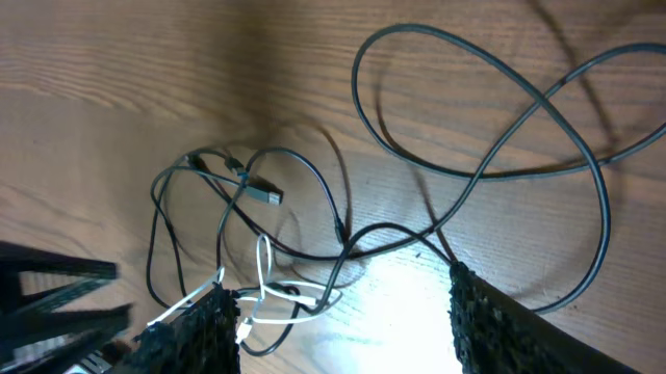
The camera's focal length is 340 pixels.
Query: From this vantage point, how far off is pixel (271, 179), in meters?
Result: Its depth is about 0.361 m.
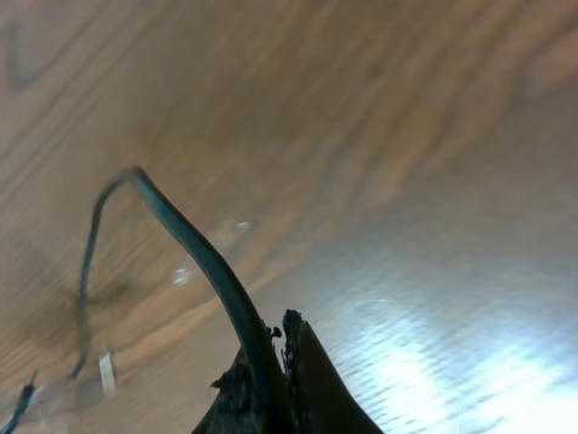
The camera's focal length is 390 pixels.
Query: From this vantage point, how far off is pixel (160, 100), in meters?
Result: Its depth is about 0.282 m.
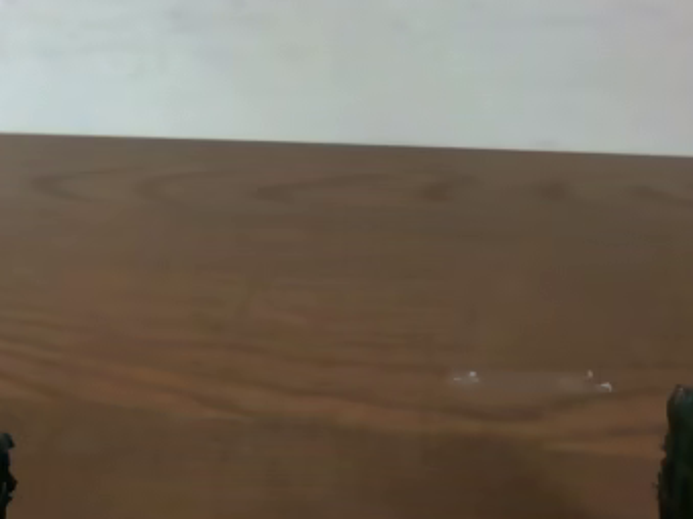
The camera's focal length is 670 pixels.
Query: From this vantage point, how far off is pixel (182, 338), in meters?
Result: Its depth is about 0.390 m.
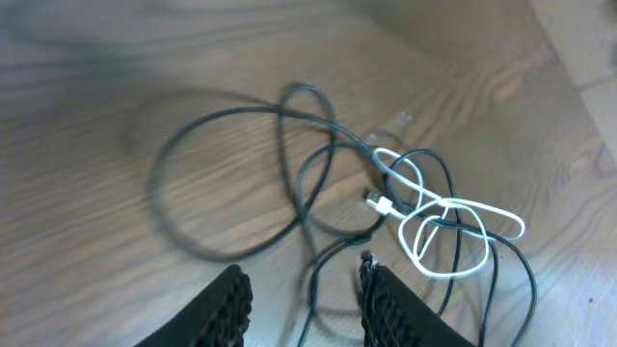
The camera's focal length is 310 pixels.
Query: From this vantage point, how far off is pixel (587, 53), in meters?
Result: Its depth is about 0.586 m.
